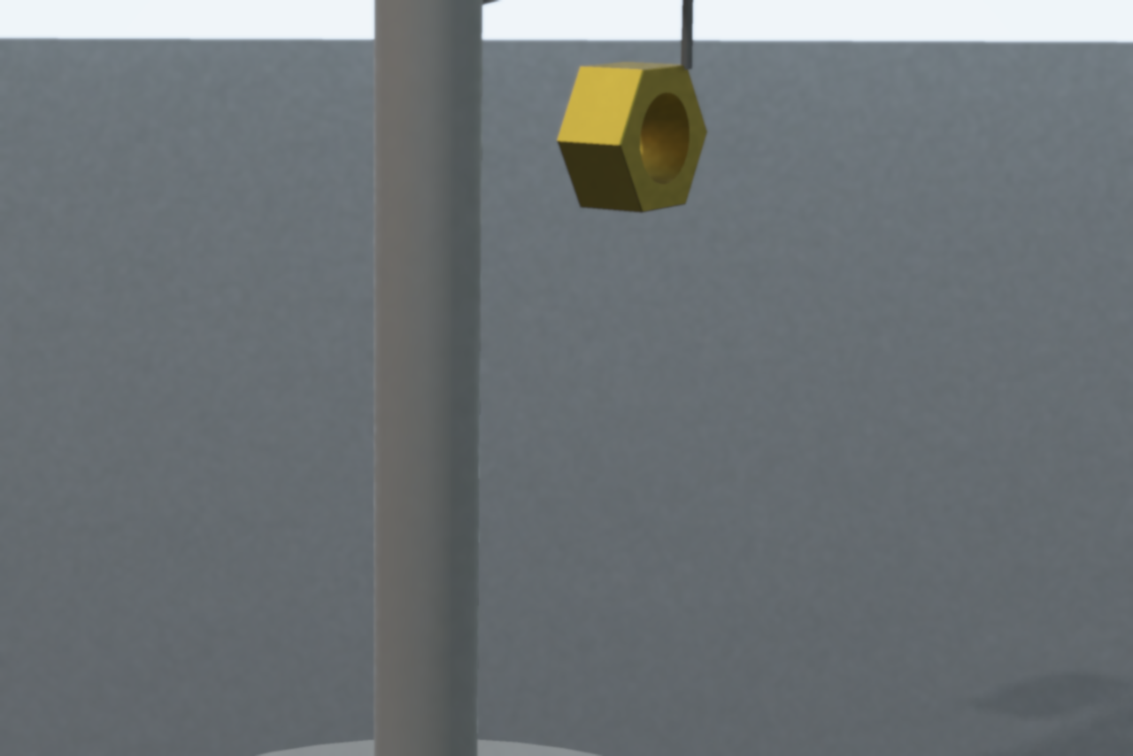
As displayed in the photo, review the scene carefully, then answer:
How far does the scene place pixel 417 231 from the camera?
0.518m

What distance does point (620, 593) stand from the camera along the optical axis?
0.809 meters

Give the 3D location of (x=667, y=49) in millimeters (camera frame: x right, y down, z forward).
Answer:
(172, -559, 4476)

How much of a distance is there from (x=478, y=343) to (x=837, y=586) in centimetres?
31.7

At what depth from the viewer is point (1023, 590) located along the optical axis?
0.818 m

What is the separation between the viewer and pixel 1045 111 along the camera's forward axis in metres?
3.018

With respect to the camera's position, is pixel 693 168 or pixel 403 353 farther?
pixel 693 168

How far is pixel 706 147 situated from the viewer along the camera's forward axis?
8.098 ft

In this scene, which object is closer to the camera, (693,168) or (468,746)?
(468,746)

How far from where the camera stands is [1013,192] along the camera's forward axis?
6.808 feet

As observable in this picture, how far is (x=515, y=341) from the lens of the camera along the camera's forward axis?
1.299m

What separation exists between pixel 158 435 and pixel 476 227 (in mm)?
545

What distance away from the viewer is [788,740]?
66.4cm

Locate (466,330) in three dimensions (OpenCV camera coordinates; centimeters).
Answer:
(-2.0, -0.9, 52.5)

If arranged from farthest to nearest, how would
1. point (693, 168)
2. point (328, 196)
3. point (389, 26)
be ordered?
point (328, 196) → point (693, 168) → point (389, 26)

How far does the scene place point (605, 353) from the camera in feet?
4.148

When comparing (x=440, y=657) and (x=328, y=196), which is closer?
(x=440, y=657)

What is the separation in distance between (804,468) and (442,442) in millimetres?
488

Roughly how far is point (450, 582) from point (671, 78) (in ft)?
0.441

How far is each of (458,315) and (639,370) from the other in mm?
697

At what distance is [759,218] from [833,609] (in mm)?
1091

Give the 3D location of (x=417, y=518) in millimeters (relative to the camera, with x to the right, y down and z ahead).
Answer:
(-30, 28, 528)

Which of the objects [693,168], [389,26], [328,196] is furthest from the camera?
[328,196]
